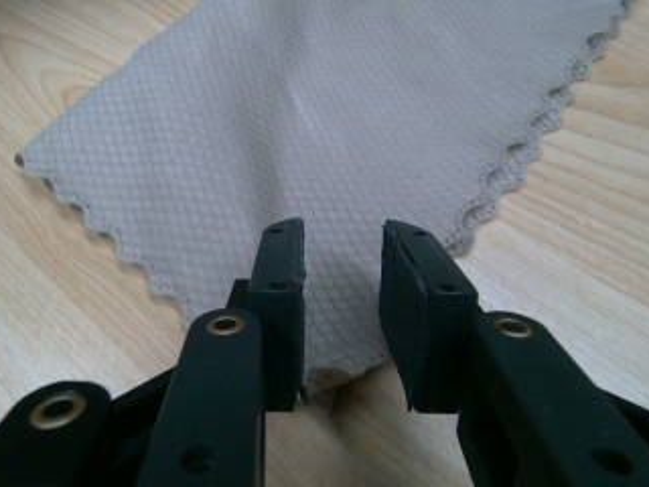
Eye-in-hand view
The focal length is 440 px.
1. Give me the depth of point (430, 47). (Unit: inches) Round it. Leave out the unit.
6
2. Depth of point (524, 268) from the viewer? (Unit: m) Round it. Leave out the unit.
0.12
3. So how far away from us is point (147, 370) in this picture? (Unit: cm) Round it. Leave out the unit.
10
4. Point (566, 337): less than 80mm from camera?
no
